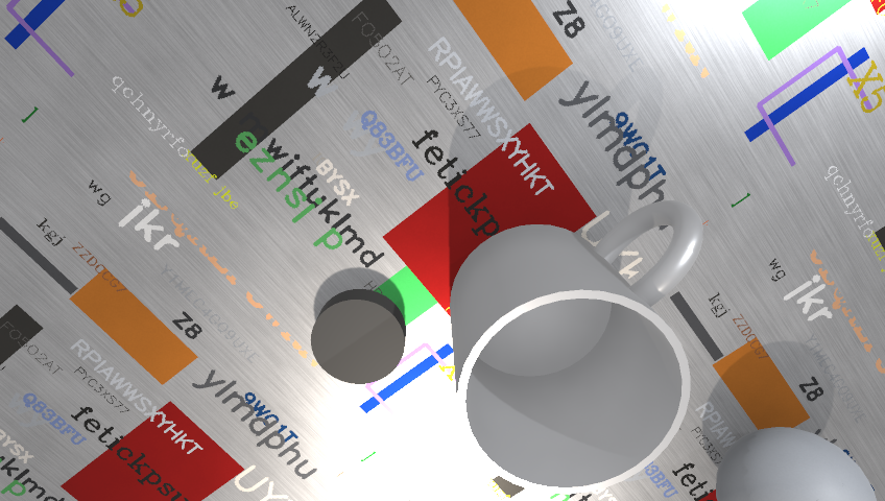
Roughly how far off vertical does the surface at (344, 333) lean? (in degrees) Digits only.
90
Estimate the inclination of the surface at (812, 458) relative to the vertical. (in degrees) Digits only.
16
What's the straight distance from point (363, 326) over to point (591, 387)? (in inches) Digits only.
4.3
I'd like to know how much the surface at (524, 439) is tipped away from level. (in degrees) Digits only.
90
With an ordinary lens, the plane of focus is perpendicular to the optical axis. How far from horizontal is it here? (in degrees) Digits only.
18
